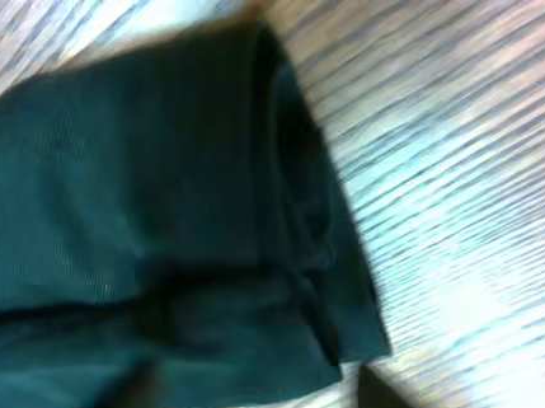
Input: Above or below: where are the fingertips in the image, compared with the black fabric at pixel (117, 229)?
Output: below
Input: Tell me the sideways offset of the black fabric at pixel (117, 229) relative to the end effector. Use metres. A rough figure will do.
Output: 0.04 metres left
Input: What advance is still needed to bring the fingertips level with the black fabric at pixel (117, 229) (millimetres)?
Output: 42 millimetres
